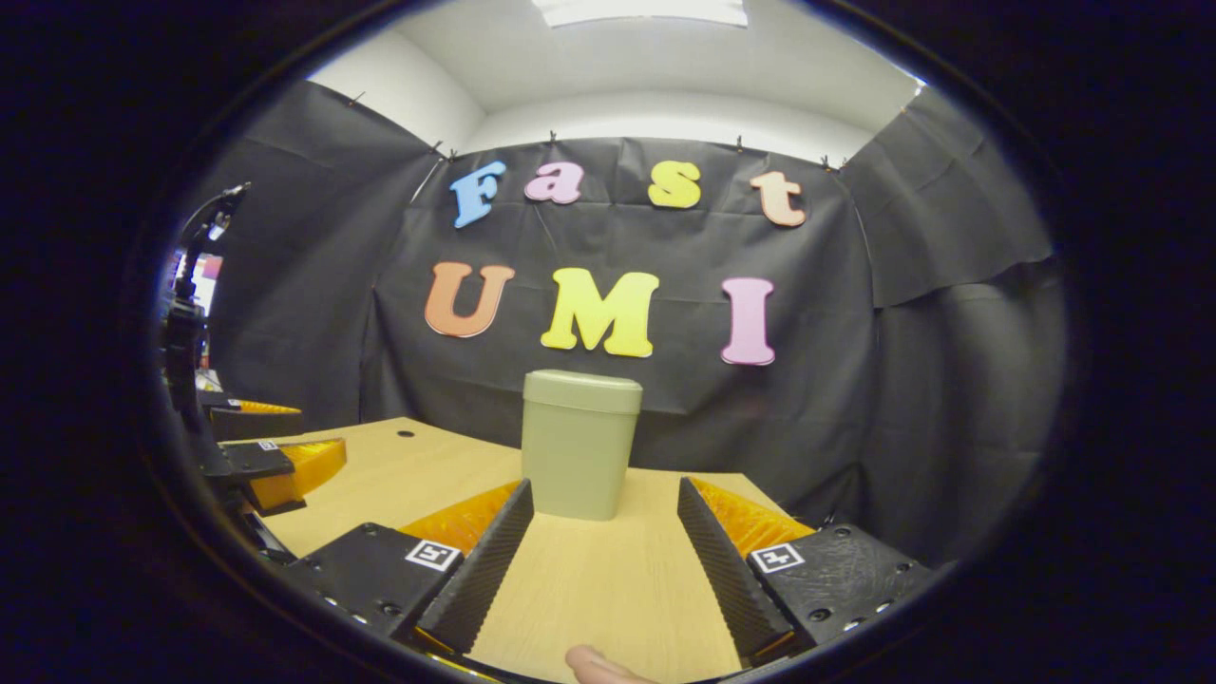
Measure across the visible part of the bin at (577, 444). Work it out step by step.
Actual span ≈ 18.5 cm
Edge pixels: (521, 438), (630, 453)
Apparent span = √((630 − 521)² + (453 − 438)²) = 110 px
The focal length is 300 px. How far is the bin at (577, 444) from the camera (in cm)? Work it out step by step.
Depth = focal length × actual span ÷ apparent span = 300 × 18.5 ÷ 110 = 50.5 cm
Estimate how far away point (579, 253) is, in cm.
96.1
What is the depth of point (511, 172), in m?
1.005
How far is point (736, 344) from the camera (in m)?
0.818
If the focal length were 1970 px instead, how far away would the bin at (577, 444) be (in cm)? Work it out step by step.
Depth = focal length × actual span ÷ apparent span = 1970 × 18.5 ÷ 110 = 331.3 cm
